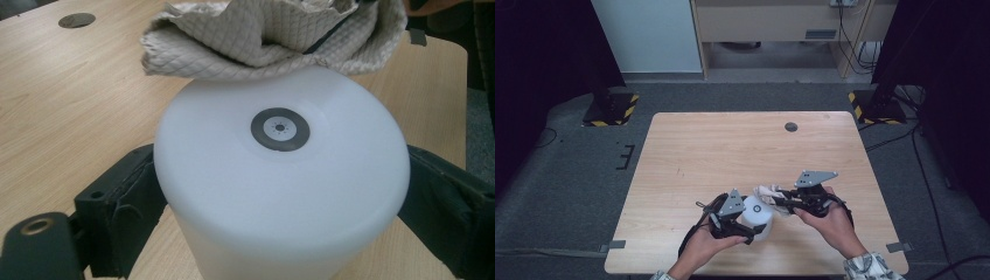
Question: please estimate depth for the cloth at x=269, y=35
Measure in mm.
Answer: 82

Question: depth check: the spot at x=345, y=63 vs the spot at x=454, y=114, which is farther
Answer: spot at x=454, y=114

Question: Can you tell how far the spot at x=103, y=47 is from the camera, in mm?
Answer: 326

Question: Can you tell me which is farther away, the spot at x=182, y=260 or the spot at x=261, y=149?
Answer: spot at x=182, y=260

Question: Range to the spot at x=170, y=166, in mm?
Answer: 62

